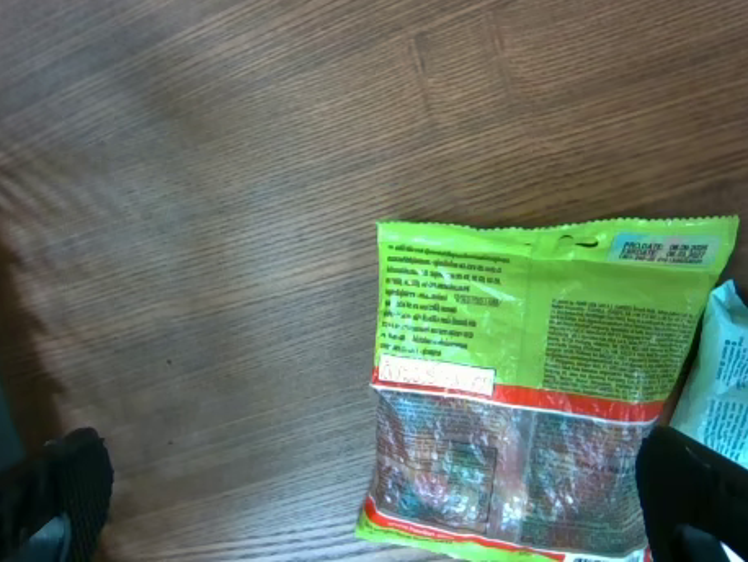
How far left or right should I steer the arm to line up with the green snack bag at pixel (541, 317)? Measure in centimetres. Round it. Answer in JSON. Count left as positive. Answer: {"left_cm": -7}
If the hand keeps moving straight where it points, how far until the fingertips are level with the green snack bag at pixel (541, 317)? Measure in centimetres. Round it. Answer in JSON. Answer: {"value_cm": 12}
